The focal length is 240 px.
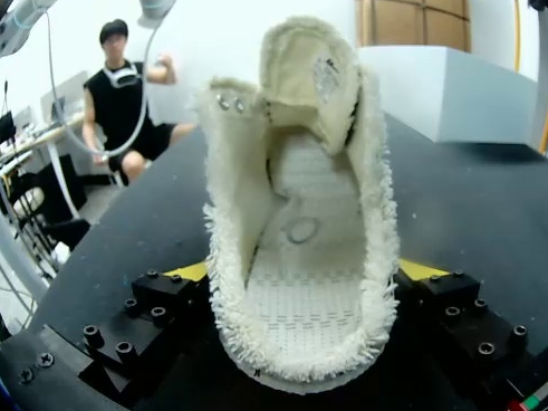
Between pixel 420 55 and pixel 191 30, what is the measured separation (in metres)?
1.475

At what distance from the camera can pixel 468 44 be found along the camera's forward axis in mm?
868

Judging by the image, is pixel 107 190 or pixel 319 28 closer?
pixel 319 28

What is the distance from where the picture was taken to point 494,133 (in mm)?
254

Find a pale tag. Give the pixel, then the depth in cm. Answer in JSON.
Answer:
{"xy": [326, 77], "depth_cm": 13.0}

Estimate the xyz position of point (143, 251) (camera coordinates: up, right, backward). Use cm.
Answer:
(-3.5, -9.5, -15.2)

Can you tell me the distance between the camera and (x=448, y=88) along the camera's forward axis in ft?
0.738

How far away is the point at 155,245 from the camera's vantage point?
0.515ft

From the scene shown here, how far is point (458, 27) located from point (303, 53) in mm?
1663

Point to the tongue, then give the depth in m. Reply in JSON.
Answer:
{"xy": [305, 53], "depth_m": 0.129}

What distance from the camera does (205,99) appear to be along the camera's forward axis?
0.106m

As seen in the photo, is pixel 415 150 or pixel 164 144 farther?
pixel 164 144

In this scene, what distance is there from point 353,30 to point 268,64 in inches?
55.76

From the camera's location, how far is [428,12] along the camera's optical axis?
32.65 inches

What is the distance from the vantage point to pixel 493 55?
891 millimetres

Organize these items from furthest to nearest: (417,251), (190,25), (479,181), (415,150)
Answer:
(190,25) → (415,150) → (479,181) → (417,251)

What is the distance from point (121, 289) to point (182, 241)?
2.28 inches

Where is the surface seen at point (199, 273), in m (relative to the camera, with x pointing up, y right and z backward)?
(-0.030, -0.033, -0.097)

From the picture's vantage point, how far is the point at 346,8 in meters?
1.003
